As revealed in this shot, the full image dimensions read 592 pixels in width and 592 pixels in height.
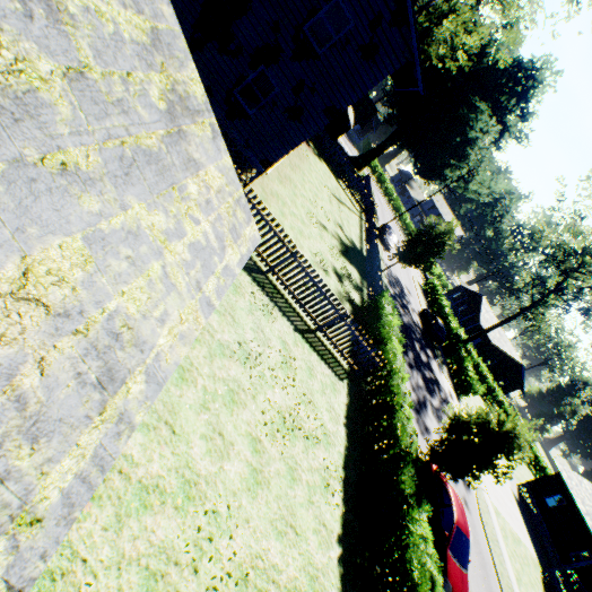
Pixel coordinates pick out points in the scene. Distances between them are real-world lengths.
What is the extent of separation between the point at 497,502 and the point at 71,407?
32.9 metres

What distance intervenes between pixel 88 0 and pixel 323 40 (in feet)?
66.4

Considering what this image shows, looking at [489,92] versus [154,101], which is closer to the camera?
[154,101]

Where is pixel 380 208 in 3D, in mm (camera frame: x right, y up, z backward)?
(13517, 13876, -56431)

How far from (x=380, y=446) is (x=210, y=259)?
11905 millimetres

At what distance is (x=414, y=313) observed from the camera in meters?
35.7

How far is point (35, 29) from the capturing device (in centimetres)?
177

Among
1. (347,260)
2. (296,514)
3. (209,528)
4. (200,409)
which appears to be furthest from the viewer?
(347,260)

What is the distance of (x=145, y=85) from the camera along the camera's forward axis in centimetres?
252

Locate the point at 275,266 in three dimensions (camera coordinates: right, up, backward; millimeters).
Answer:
(-725, 1121, -13605)

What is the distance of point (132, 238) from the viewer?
6.87 ft

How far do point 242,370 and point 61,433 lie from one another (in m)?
8.60

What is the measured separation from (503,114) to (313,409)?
174 ft

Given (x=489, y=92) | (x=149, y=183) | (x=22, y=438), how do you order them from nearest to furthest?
1. (x=22, y=438)
2. (x=149, y=183)
3. (x=489, y=92)

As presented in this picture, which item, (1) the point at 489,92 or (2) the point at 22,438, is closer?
(2) the point at 22,438

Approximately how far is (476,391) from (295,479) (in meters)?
29.5

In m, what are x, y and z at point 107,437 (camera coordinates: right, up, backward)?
(-0.83, -0.63, -1.67)

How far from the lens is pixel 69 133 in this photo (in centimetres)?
183

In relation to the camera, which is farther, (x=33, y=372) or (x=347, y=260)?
(x=347, y=260)

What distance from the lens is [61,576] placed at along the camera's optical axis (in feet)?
16.3

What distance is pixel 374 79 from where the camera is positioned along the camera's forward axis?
13.6 metres

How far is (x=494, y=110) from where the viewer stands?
47.9 meters

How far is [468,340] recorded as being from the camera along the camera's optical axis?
4245 cm
